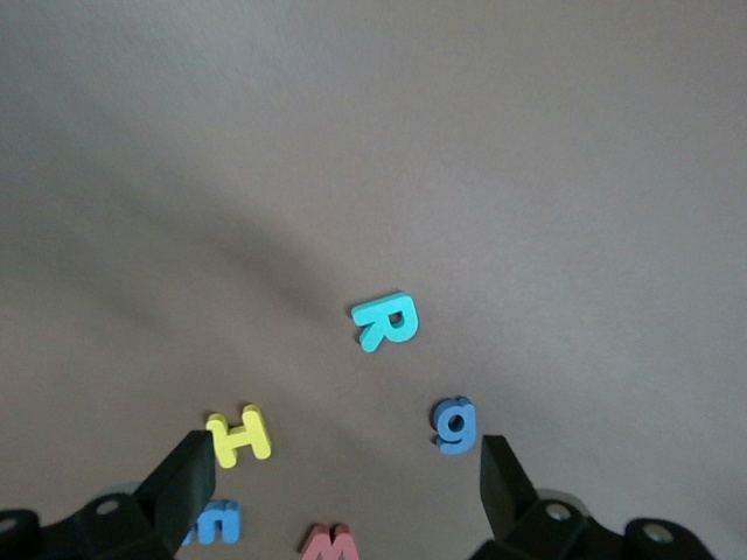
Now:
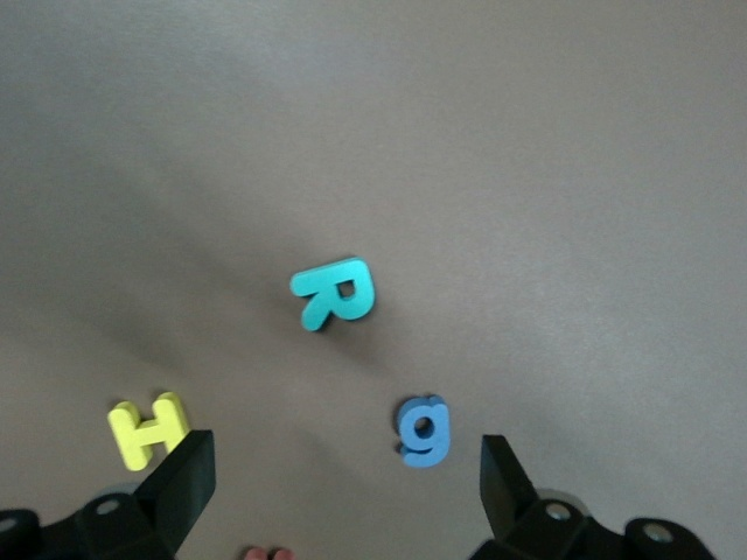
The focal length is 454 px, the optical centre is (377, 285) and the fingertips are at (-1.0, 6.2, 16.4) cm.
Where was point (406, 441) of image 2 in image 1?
[441, 434]
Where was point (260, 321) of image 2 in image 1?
[326, 344]
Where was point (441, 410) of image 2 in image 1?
[470, 409]
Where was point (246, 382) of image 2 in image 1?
[314, 393]
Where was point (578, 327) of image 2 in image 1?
[574, 339]
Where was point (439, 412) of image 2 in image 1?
[468, 411]
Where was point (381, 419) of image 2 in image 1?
[420, 417]
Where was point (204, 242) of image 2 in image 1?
[281, 283]
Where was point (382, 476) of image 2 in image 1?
[421, 462]
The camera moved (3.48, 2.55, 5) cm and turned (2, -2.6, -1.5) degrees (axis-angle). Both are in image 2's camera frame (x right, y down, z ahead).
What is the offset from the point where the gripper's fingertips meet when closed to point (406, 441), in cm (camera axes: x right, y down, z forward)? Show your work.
Match in image 1: (441, 434)
Lens distortion: small
With the camera's turn undone = (441, 434) rotated by (-2, 2.6, 1.5) degrees = (459, 455)
Disparity in x = 459 - 406 = 53 px
Pixels from centre = 459 - 377 = 82 px
Depth = (focal length · move right - pixels from centre · move ahead) / disparity = (454 · 3.48 - 82 · 5) / 53 = (1579.92 - 410) / 53 = 1169.92 / 53 = 22.1 cm
Right of the camera = (x - centre x) · depth / focal length = (406 - 377) · 22.1 / 454 = 1.4 cm
Down from the camera = (y - centre y) · depth / focal length = (441 - 285) · 22.1 / 454 = 7.6 cm
Offset = (right, down, depth) - fingertips = (1.4, 7.6, 22.1) - (-1.0, 6.2, 16.4) = (2.4, 1.4, 5.7) cm
Between the fingers? no
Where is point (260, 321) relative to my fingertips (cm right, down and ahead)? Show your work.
Match in image 1: (326, 344)
Lens distortion: small
With the camera's turn undone = (326, 344) rotated by (-2, 2.6, 1.5) degrees = (345, 359)
Disparity in x = 345 - 260 = 85 px
Pixels from centre = 345 - 377 = -32 px
Depth = (focal length · move right - pixels from centre · move ahead) / disparity = (454 · 3.48 - (-32) · 5) / 85 = (1579.92 - (-160)) / 85 = 1739.92 / 85 = 20.5 cm
Right of the camera = (x - centre x) · depth / focal length = (260 - 377) · 20.5 / 454 = -5.3 cm
Down from the camera = (y - centre y) · depth / focal length = (321 - 285) · 20.5 / 454 = 1.6 cm
Offset = (right, down, depth) - fingertips = (-5.3, 1.6, 20.5) - (-1.0, 6.2, 16.4) = (-4.3, -4.6, 4.1) cm
Between the fingers? no
